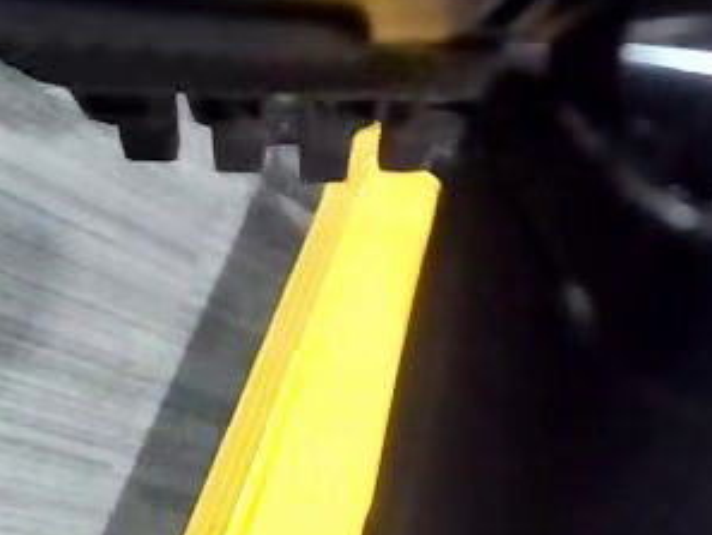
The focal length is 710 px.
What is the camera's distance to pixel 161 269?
0.78 meters

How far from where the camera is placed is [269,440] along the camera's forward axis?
61.9 centimetres

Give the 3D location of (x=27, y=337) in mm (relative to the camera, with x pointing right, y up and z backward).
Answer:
(-321, -68, -682)

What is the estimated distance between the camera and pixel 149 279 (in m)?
0.77

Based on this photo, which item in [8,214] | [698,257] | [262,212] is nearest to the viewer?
[698,257]

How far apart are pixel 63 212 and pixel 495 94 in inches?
27.49

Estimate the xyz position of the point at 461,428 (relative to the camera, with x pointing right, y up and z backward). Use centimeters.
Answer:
(0.8, -1.3, -6.1)

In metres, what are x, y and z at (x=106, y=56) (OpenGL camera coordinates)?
(-0.024, 0.020, -0.065)

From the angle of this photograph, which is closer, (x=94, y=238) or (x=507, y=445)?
(x=507, y=445)

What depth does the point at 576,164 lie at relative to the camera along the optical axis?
0.05 m

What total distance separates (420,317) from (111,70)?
0.04 meters

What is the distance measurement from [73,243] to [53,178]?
6.9 cm

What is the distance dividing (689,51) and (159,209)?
754 millimetres

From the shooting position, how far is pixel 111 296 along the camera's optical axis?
0.74 metres

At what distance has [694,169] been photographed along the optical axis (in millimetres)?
53

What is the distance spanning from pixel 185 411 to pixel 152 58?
0.81m

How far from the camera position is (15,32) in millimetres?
57

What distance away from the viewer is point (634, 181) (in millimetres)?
47

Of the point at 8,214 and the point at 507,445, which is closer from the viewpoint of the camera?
the point at 507,445

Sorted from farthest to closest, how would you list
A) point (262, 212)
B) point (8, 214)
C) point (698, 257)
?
point (262, 212)
point (8, 214)
point (698, 257)

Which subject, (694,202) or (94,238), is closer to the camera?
(694,202)

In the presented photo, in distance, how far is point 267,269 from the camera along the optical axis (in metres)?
0.90
